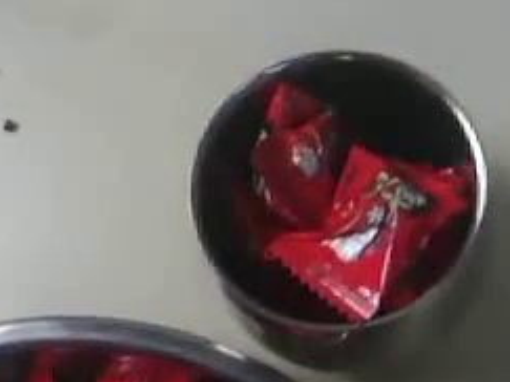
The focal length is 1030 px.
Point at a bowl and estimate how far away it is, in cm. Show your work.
Location: (395, 110)
Endpoints: (192, 209), (485, 209)
Apparent size = 485 - 192 = 293 px
Physical size ≈ 6.5 cm
Distance from the camera = focal length · physical size / apparent size = 1030 · 6.5 / 293 = 22.8 cm
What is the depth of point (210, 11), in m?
0.330
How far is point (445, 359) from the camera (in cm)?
29.4
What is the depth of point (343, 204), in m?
0.237
